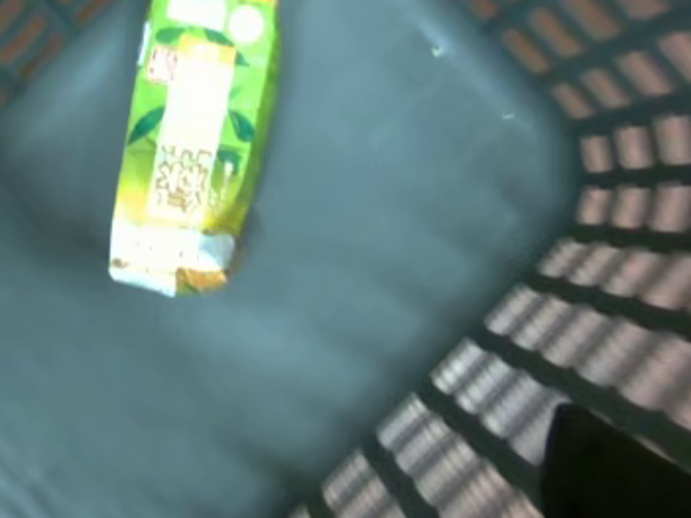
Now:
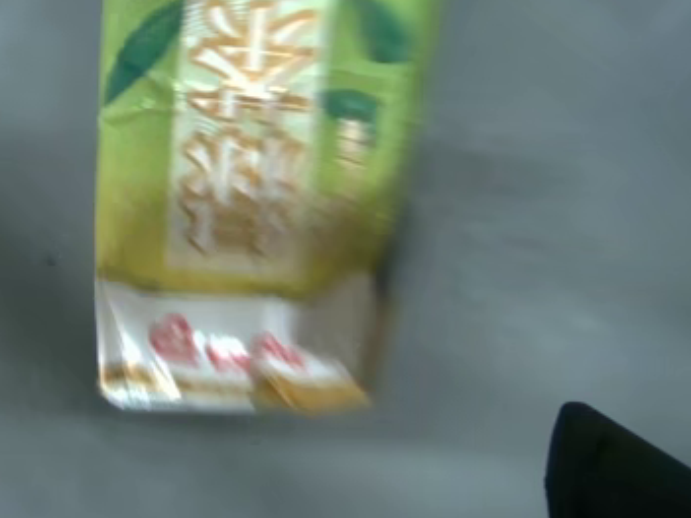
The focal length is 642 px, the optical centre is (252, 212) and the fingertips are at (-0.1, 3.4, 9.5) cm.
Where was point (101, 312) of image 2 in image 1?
[114, 233]
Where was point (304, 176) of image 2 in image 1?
[207, 183]
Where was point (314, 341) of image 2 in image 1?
[205, 250]
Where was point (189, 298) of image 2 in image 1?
[154, 228]
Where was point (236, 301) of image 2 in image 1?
[174, 231]
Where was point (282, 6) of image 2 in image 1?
[203, 114]
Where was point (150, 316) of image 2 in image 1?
[136, 235]
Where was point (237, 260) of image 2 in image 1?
[176, 214]
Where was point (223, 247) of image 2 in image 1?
[171, 208]
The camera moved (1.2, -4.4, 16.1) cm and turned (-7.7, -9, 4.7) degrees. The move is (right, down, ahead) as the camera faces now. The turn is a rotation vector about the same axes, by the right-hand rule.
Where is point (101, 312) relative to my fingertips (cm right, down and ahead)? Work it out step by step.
Match in image 1: (114, 233)
Lens distortion: small
Corrected for the turn = (114, 233) rotated by (7.7, 9, -4.7) degrees = (215, 154)
Disparity in y = 154 - 312 = -158 px
Pixels from centre = 154 - 212 = -58 px
Depth = (focal length * move down - pixels from centre * move ahead) / disparity = (642 * (-4.4) - (-58) * 16.1) / (-158) = (-2824.8 - (-933.8)) / (-158) = -1891 / (-158) = 12.0 cm
Right of the camera = (x - centre x) * depth / focal length = (101 - 252) * 12.0 / 642 = -2.8 cm
Down from the camera = (y - centre y) * depth / focal length = (312 - 212) * 12.0 / 642 = 1.9 cm
From the fingertips = (right, down, depth) - fingertips = (-2.8, 1.9, 12.0) - (-0.1, 3.4, 9.5) = (-2.7, -1.5, 2.5) cm
Would closing now pinch that exact spot? no
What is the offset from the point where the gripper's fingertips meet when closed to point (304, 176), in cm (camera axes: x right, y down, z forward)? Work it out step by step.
Match in image 1: (207, 183)
Lens distortion: small
Corrected for the turn = (207, 183) rotated by (7.7, 9, -4.7) degrees = (302, 95)
Disparity in y = 95 - 176 = -81 px
Pixels from centre = 95 - 212 = -117 px
Depth = (focal length * move down - pixels from centre * move ahead) / disparity = (642 * (-4.4) - (-117) * 16.1) / (-81) = (-2824.8 - (-1883.7)) / (-81) = -941.1 / (-81) = 11.6 cm
Right of the camera = (x - centre x) * depth / focal length = (304 - 252) * 11.6 / 642 = 0.9 cm
Down from the camera = (y - centre y) * depth / focal length = (176 - 212) * 11.6 / 642 = -0.7 cm
From the fingertips = (right, down, depth) - fingertips = (0.9, -0.7, 11.6) - (-0.1, 3.4, 9.5) = (1.0, -4.1, 2.1) cm
Would closing now pinch that exact spot? no
